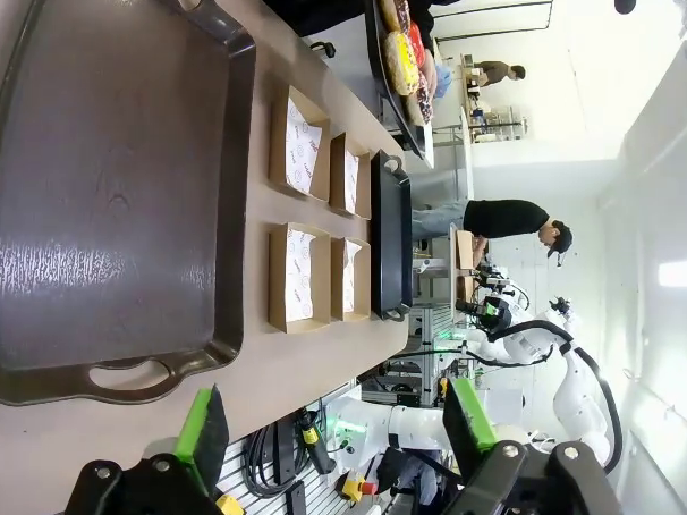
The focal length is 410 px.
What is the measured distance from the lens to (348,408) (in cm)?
104.6

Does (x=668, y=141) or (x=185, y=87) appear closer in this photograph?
(x=185, y=87)

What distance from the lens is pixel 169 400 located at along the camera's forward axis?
35.6 cm

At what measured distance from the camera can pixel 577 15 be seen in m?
3.381

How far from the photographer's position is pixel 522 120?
12.291 feet

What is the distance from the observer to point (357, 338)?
31.85 inches

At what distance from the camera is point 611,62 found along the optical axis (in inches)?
126.00

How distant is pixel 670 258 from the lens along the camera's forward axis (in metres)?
2.077

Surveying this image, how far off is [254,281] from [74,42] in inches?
13.46

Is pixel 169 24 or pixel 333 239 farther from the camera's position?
pixel 333 239

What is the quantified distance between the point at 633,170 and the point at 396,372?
243.6 centimetres

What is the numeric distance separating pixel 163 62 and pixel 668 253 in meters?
2.907

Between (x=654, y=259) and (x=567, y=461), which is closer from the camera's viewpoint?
(x=567, y=461)

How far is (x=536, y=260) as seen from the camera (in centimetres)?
385.1

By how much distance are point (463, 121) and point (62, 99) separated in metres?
3.637

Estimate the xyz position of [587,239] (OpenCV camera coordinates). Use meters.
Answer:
(2.452, -0.176, 3.626)

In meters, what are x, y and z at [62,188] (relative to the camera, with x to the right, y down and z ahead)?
(-0.213, -0.052, 0.259)
